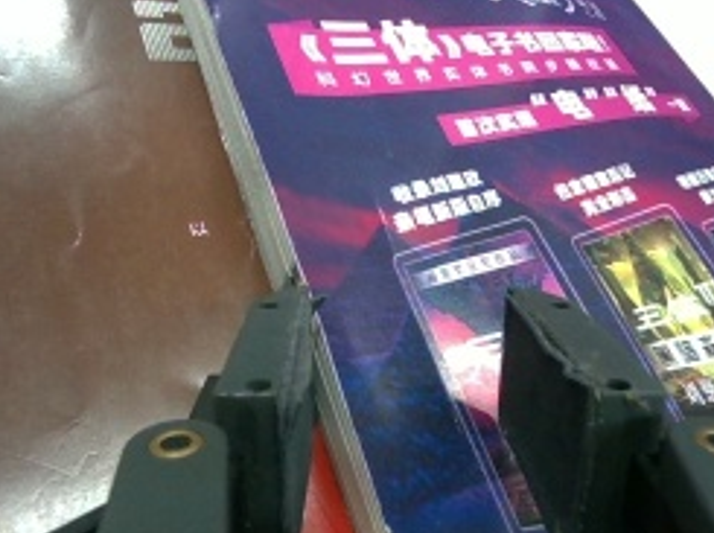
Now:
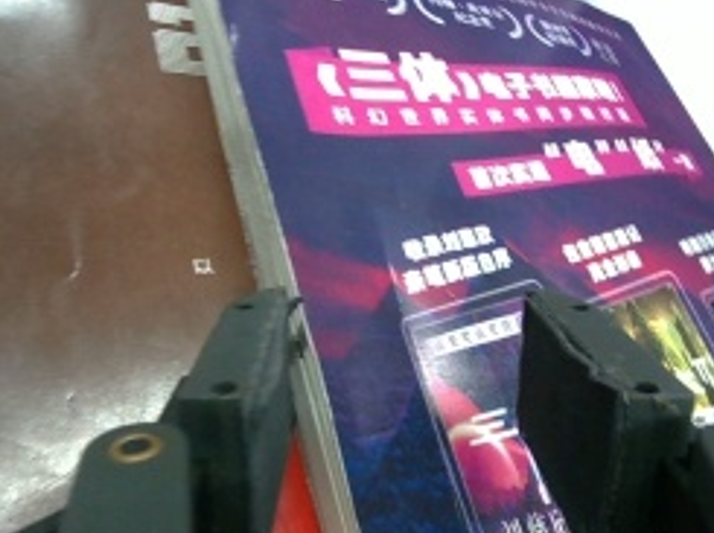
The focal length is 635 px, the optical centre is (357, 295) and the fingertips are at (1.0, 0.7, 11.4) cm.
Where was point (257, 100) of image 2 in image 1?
[242, 70]
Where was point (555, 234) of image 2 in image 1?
[545, 175]
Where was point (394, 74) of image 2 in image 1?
[376, 40]
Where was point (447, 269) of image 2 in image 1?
[436, 210]
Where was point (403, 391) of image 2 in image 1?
[397, 318]
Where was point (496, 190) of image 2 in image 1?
[483, 138]
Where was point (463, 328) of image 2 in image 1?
[455, 262]
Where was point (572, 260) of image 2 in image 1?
[564, 197]
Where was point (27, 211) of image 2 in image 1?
[30, 189]
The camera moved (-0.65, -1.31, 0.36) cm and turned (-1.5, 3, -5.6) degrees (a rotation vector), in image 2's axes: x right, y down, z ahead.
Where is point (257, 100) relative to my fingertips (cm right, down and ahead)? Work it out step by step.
Match in image 1: (242, 70)
Lens distortion: small
With the camera's turn undone = (242, 70) rotated by (1.5, -3, 5.6) degrees = (230, 37)
Parallax in y = 37 - 100 = -63 px
Pixels from centre = 37 - 295 = -258 px
Depth = (focal length * move down - pixels from centre * move ahead) / parallax = (635 * (-1.31) - (-258) * 0.36) / (-63) = (-831.85 - (-92.88)) / (-63) = -738.97 / (-63) = 11.7 cm
Right of the camera = (x - centre x) * depth / focal length = (257 - 357) * 11.7 / 635 = -1.8 cm
Down from the camera = (y - centre y) * depth / focal length = (100 - 295) * 11.7 / 635 = -3.6 cm
From the fingertips = (right, down, depth) - fingertips = (-1.8, -3.6, 11.7) - (1.0, 0.7, 11.4) = (-2.8, -4.3, 0.3) cm
Would the fingertips close on that exact spot? no
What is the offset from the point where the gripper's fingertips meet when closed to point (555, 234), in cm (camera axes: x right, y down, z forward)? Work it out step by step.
Match in image 1: (545, 175)
Lens distortion: small
With the camera's turn undone = (545, 175) rotated by (1.5, -3, 5.6) degrees = (522, 177)
Parallax in y = 177 - 234 = -57 px
Pixels from centre = 177 - 295 = -118 px
Depth = (focal length * move down - pixels from centre * move ahead) / parallax = (635 * (-1.31) - (-118) * 0.36) / (-57) = (-831.85 - (-42.48)) / (-57) = -789.37 / (-57) = 13.8 cm
Right of the camera = (x - centre x) * depth / focal length = (555 - 357) * 13.8 / 635 = 4.3 cm
Down from the camera = (y - centre y) * depth / focal length = (234 - 295) * 13.8 / 635 = -1.3 cm
From the fingertips = (right, down, depth) - fingertips = (4.3, -1.3, 13.8) - (1.0, 0.7, 11.4) = (3.3, -2.0, 2.4) cm
Would the fingertips close on that exact spot? no
